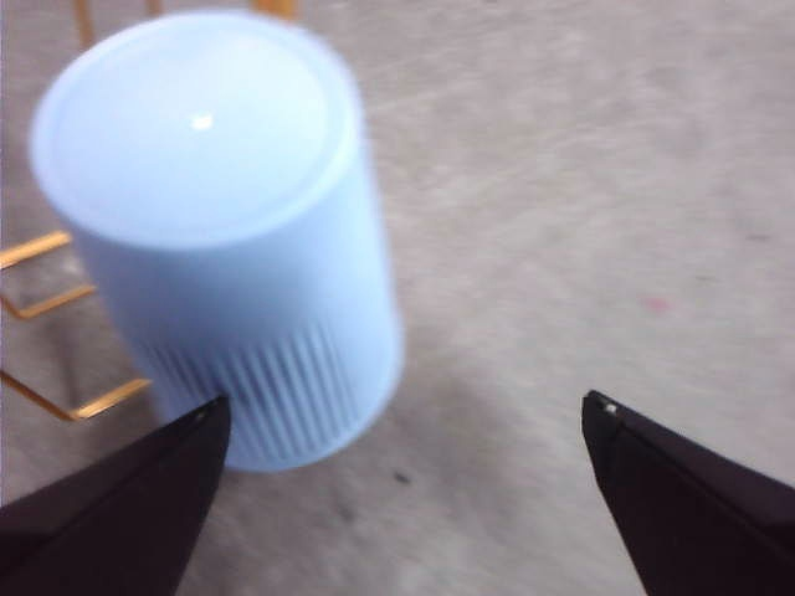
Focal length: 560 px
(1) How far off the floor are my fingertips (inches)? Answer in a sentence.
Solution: I'd estimate 4.0 inches.
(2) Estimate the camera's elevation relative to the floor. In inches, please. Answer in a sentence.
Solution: It's 8.9 inches up.
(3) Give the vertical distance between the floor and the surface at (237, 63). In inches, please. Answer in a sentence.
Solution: It's 6.0 inches up.
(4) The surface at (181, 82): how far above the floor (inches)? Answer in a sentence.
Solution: It's 6.0 inches up.
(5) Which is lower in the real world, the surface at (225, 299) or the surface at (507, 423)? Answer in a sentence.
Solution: The surface at (507, 423) is lower.
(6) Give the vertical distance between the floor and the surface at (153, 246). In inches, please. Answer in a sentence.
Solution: Its height is 5.9 inches.
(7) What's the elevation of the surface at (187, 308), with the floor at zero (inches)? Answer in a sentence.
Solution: Its height is 5.3 inches.
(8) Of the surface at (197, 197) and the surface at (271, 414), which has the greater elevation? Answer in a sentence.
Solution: It's the surface at (197, 197).
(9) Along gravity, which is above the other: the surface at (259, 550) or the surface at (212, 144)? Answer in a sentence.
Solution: It's the surface at (212, 144).
